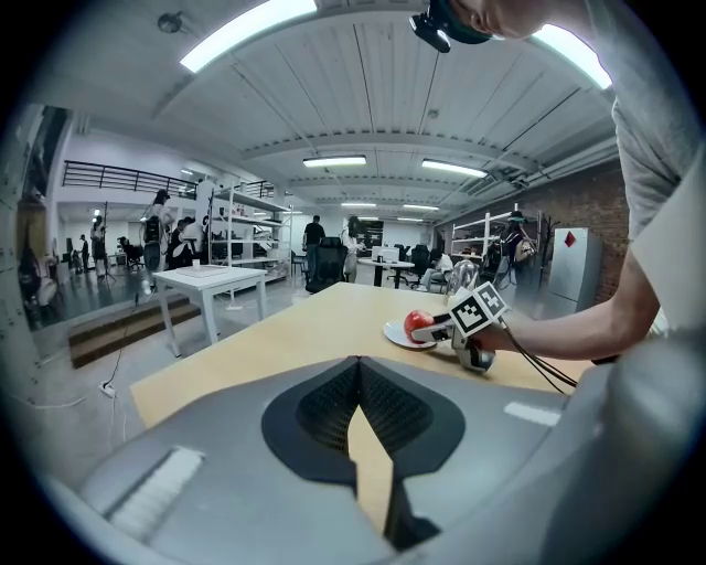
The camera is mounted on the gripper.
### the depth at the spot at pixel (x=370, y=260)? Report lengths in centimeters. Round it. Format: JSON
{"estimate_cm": 275}

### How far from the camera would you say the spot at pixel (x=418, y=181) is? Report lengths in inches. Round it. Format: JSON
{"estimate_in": 151}

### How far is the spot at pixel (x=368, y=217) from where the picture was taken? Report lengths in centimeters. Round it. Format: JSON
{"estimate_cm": 504}

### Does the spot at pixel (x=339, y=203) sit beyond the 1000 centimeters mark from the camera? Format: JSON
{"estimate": false}

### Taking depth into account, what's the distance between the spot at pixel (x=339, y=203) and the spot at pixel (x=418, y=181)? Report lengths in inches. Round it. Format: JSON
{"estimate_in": 96}

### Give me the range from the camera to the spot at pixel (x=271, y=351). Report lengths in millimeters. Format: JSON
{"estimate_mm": 320}

